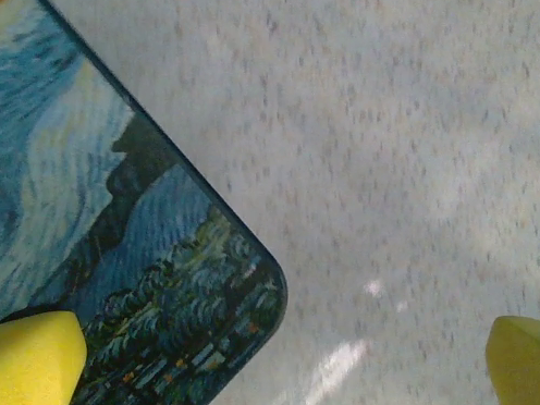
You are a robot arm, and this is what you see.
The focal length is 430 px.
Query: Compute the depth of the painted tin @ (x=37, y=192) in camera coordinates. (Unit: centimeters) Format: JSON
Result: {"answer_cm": 9.4}
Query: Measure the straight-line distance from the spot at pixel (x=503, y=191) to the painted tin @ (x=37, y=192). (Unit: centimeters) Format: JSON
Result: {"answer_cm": 22.4}
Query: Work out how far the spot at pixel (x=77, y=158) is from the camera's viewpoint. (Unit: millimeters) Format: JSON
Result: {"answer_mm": 96}
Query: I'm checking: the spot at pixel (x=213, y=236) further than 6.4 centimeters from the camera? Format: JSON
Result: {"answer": true}
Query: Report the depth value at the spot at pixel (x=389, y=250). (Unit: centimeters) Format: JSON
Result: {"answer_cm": 20.6}
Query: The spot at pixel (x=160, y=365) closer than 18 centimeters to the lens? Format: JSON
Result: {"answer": true}
